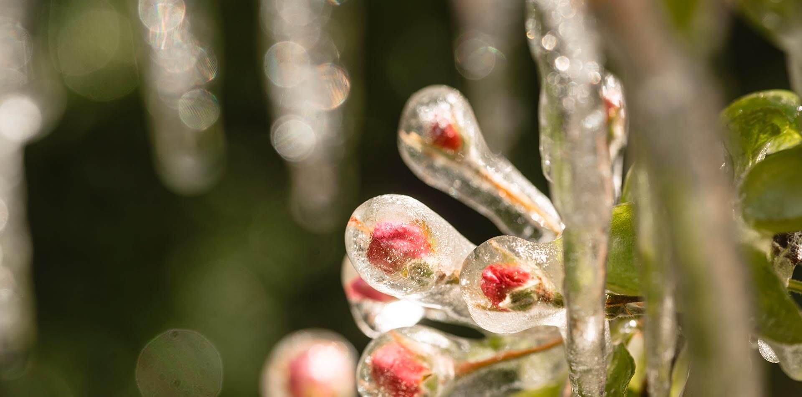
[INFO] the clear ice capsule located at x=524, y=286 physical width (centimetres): 1.2
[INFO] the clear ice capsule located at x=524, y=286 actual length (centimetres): 2.5
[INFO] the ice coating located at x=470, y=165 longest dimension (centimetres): 3.3
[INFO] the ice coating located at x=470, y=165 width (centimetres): 1.0
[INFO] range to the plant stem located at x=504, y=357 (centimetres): 17.1
